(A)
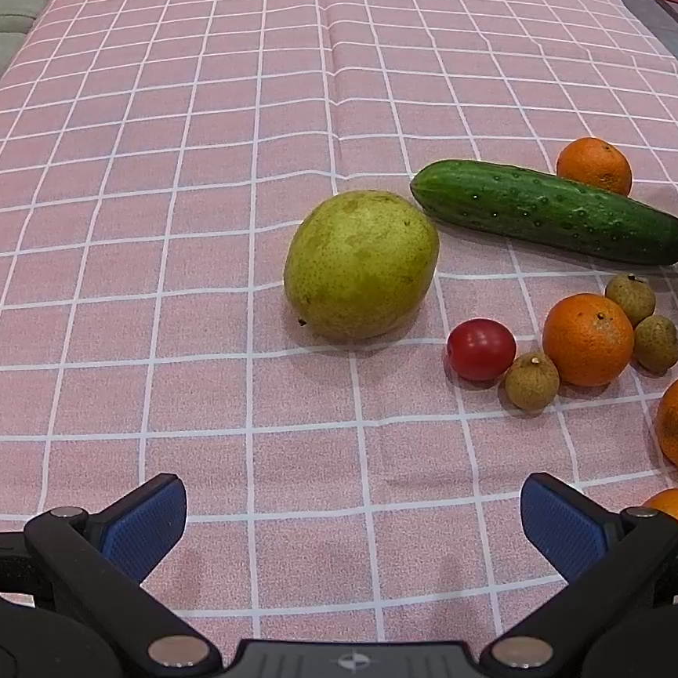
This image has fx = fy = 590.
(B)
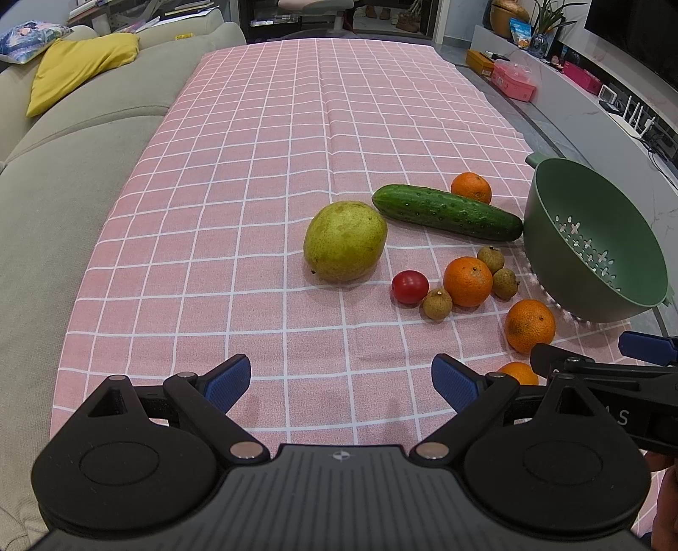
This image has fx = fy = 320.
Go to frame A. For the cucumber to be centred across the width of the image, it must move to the left.
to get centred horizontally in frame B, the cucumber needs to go left.
